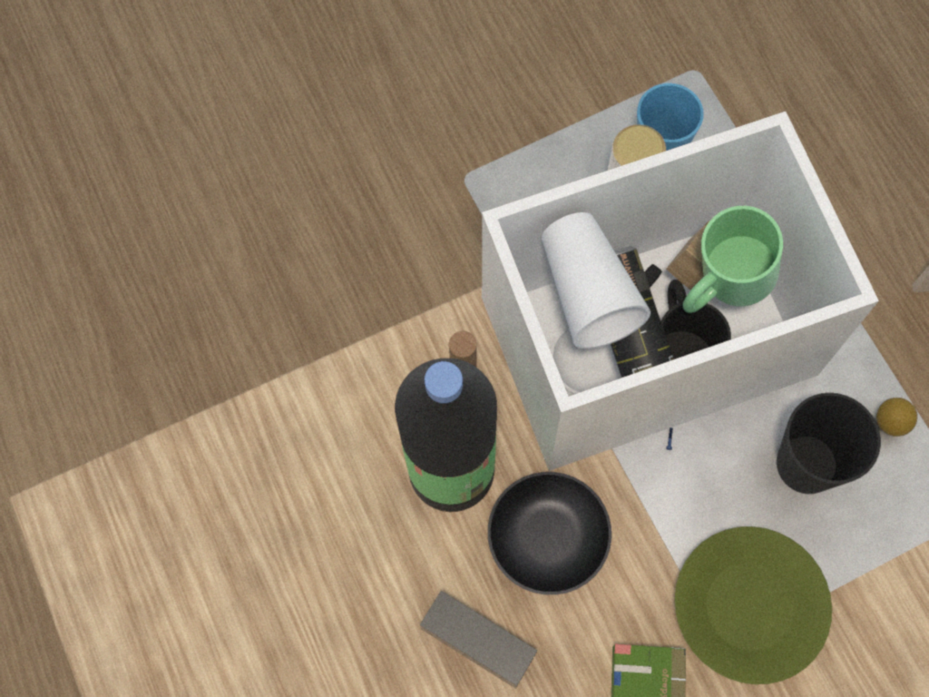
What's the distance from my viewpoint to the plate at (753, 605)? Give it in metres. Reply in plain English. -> The camera is 1.29 meters from the plate at (753, 605).
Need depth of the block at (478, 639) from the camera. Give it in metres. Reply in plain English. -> Depth: 1.25 meters.
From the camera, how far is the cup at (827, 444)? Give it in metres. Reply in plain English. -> It's about 1.34 meters away.
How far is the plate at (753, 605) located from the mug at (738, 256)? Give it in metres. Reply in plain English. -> The distance is about 0.34 meters.
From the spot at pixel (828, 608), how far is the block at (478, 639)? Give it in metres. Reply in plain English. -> Roughly 0.34 meters in a straight line.
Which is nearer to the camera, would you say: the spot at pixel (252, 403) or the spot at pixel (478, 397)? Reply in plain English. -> The spot at pixel (478, 397) is closest.
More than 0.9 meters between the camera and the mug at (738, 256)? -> yes
